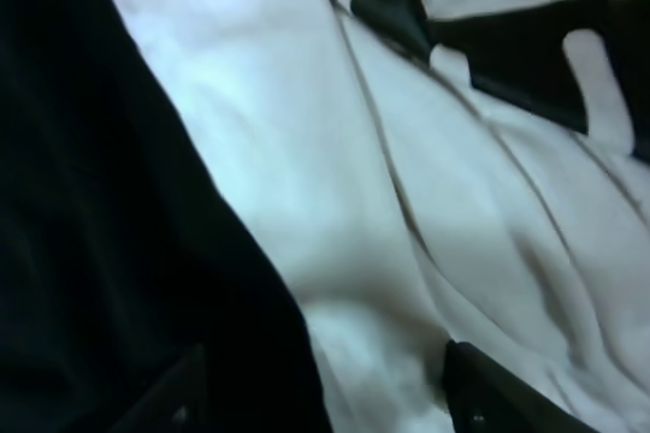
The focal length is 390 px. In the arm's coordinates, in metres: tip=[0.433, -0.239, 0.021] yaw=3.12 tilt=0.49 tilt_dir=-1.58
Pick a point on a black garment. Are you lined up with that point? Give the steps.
Black garment: at (114, 272)
Spot straight below the gripper: (334, 346)
Offset right in the image ~ -0.064 m
Offset up in the image ~ 0.020 m
Image right, in the arm's axes = (cos(yaw), sin(yaw)) = (cos(3.12), sin(3.12)) = (-1.000, 0.022)
Image up, in the arm's axes = (-sin(yaw), cos(yaw)) = (-0.022, -1.000)
Move = offset right * image right + offset up * image up = -0.064 * (-1.000, 0.022) + 0.020 * (-0.022, -1.000) = (0.064, -0.021) m
New position = tip + move = (0.433, -0.239) + (0.064, -0.021) = (0.497, -0.260) m
Distance to move = sqrt(0.064**2 + (-0.021)**2) = 0.067 m
Lined up (within 0.02 m)? 0.067 >= 0.02, so no
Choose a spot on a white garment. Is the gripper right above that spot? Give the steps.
White garment: at (465, 224)
Spot straight below the gripper: (334, 346)
Offset right in the image ~ 0.032 m
Offset up in the image ~ 0.033 m
Image right, in the arm's axes = (cos(yaw), sin(yaw)) = (cos(3.12), sin(3.12)) = (-1.000, 0.022)
Image up, in the arm's axes = (-sin(yaw), cos(yaw)) = (-0.022, -1.000)
Move = offset right * image right + offset up * image up = 0.032 * (-1.000, 0.022) + 0.033 * (-0.022, -1.000) = (-0.033, -0.032) m
New position = tip + move = (0.433, -0.239) + (-0.033, -0.032) = (0.400, -0.271) m
Distance to move = sqrt((-0.033)**2 + (-0.032)**2) = 0.046 m
Lined up (within 0.02 m)? 0.046 >= 0.02, so no
